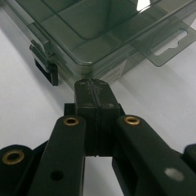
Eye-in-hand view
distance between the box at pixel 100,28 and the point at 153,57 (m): 0.038
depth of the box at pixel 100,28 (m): 0.105
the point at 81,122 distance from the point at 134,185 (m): 0.029
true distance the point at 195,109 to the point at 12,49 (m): 0.158
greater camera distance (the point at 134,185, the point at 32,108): point at 32,108
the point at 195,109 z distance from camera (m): 0.139
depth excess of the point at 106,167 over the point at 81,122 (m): 0.046
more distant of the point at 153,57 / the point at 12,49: point at 12,49
